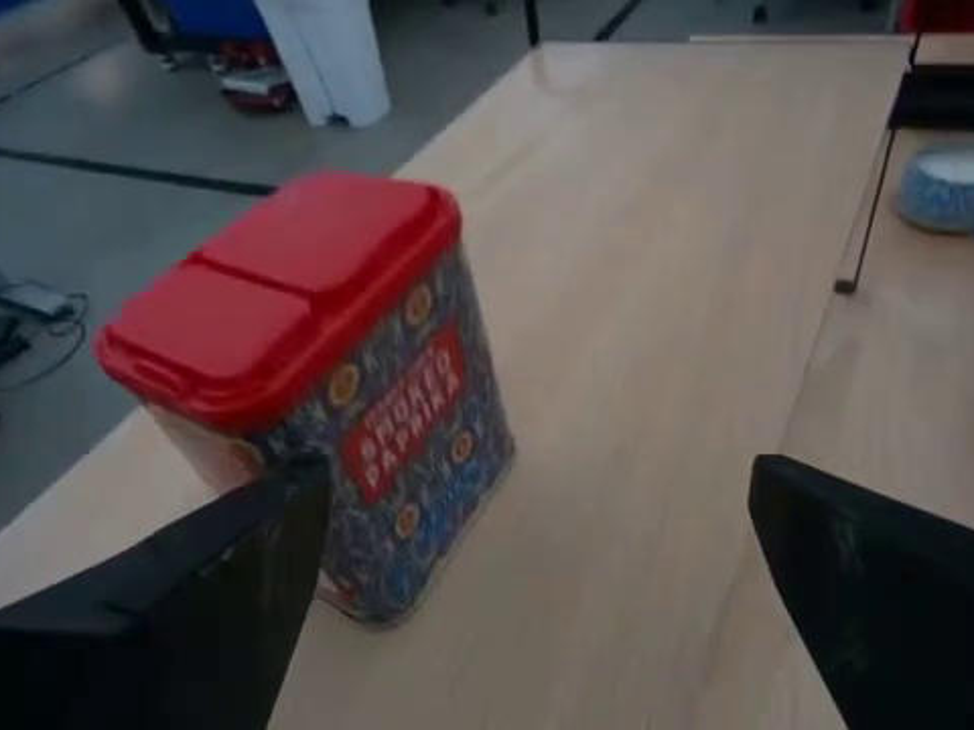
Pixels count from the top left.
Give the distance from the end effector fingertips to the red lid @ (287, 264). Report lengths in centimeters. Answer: 5.9
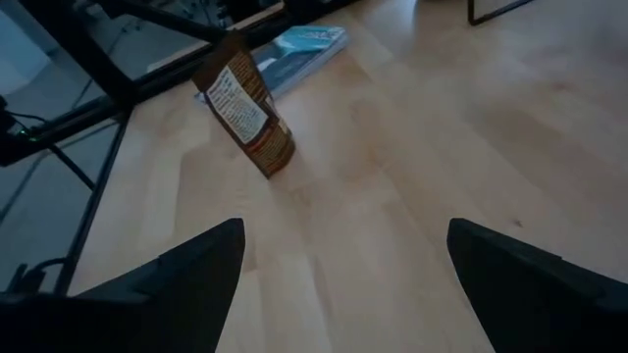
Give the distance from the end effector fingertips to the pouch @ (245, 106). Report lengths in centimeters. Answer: 21.3
